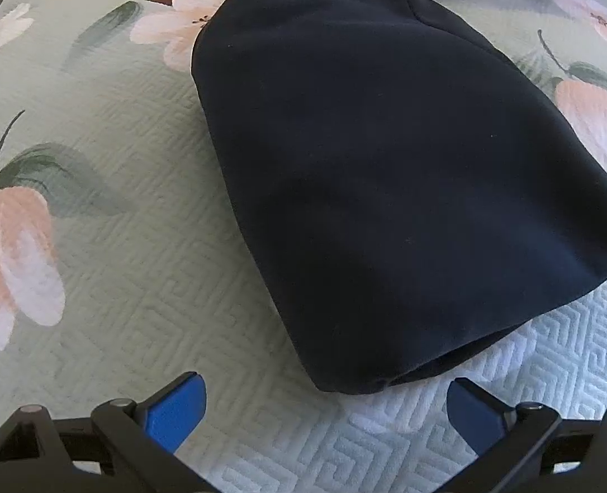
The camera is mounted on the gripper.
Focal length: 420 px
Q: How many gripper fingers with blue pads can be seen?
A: There are two gripper fingers with blue pads.
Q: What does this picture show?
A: A dark piece of fabric lies folded on a pale, patterned cover, with two gripper fingers reaching in from the bottom of the view.
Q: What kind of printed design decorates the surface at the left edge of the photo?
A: large flowers with leaves
Q: Do you think the floral bedspread at 51,387 or the spot at pixel 159,176 is closer to the camera?
A: the floral bedspread at 51,387
